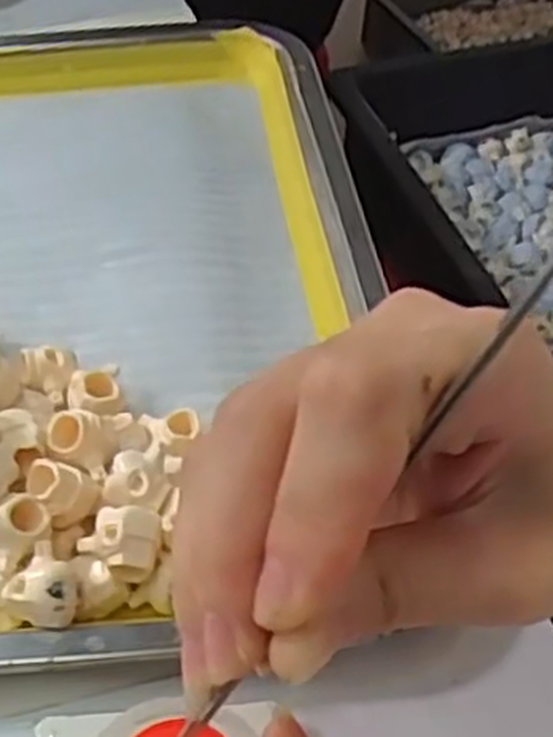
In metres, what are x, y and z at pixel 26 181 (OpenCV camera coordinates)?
(-0.113, -0.082, 0.428)

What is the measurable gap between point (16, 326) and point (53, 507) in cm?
12.1

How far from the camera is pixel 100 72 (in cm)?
49.7

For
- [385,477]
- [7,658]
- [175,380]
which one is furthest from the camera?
[175,380]

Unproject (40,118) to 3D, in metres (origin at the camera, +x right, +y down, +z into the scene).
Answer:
(-0.117, -0.120, 0.475)

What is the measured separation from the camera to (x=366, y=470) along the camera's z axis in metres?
0.149

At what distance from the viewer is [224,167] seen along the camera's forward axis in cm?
44.6

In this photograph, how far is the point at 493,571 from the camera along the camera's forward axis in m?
0.178

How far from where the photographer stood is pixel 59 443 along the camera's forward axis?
28.9 cm

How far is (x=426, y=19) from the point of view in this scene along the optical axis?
2017mm

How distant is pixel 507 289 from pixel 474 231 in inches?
2.63

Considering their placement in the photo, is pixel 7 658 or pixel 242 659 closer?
pixel 242 659

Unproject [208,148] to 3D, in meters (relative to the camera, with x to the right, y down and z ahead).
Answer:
(-0.033, -0.099, 0.459)

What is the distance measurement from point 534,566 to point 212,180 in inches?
11.56

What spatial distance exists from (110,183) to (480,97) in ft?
1.473

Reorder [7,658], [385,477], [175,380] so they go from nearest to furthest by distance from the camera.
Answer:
[385,477], [7,658], [175,380]

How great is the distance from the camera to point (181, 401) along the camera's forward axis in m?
0.348

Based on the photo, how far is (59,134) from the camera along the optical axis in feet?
1.513

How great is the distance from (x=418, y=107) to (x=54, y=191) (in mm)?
429

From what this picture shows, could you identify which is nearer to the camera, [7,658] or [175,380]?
[7,658]

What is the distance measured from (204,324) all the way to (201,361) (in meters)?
0.018

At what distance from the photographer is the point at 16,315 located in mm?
376

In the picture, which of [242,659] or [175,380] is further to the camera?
[175,380]
